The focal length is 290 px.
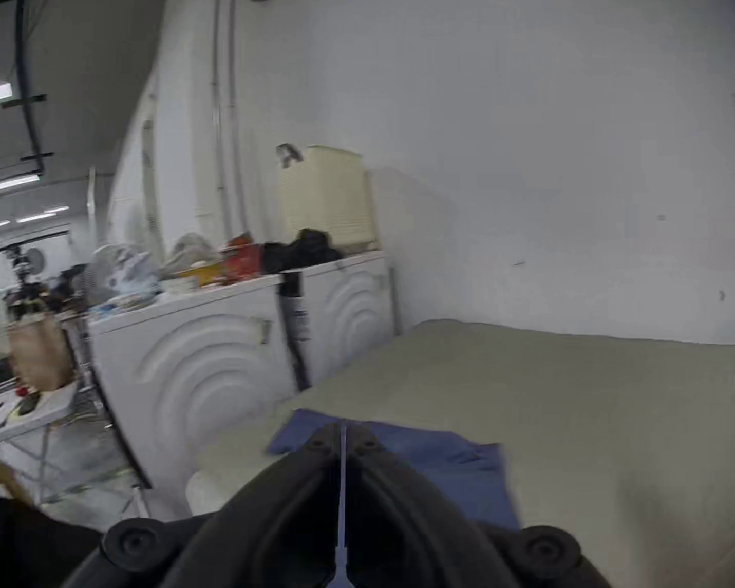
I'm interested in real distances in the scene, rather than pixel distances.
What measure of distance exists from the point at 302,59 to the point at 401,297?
1689 millimetres

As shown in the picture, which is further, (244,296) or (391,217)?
(391,217)

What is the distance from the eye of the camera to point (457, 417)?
611 mm

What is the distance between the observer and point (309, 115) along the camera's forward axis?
1.578 metres

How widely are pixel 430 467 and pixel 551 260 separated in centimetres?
96.7

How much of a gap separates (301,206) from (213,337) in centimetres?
72.0

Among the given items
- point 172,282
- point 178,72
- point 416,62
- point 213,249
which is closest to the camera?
point 172,282

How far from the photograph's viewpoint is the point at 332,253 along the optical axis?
43.62 inches

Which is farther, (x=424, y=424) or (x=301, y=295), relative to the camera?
(x=301, y=295)

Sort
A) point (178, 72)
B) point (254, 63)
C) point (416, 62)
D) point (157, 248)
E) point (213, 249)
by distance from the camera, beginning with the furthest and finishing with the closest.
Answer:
point (157, 248)
point (254, 63)
point (178, 72)
point (416, 62)
point (213, 249)

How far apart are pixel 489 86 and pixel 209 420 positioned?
5.309ft

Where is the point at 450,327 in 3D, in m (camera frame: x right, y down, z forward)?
(0.364, 0.143, 1.238)

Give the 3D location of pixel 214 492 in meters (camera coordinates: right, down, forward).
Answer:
(-0.295, 0.392, 0.432)

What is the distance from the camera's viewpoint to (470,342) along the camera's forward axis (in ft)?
3.411

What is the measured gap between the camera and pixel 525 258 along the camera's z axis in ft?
3.632

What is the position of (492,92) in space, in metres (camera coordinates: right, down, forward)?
(0.555, -0.876, 1.004)

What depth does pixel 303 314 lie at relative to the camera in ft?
3.142

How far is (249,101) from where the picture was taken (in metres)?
1.614

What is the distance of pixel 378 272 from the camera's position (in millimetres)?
1297

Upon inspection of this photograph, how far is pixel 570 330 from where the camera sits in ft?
3.386

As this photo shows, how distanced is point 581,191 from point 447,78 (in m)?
0.771

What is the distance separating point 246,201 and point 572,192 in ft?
5.671
